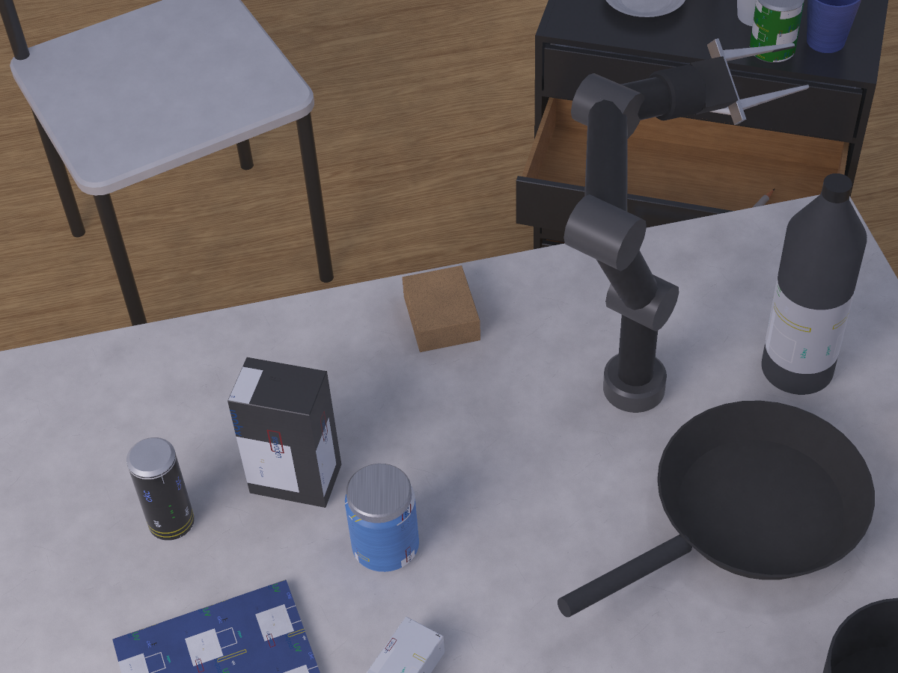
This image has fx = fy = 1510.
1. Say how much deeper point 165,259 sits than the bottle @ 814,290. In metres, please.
1.35 metres
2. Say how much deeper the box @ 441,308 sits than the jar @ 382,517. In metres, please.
0.28 metres
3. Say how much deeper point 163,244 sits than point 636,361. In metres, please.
1.30 metres
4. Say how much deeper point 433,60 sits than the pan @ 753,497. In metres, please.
1.68 metres
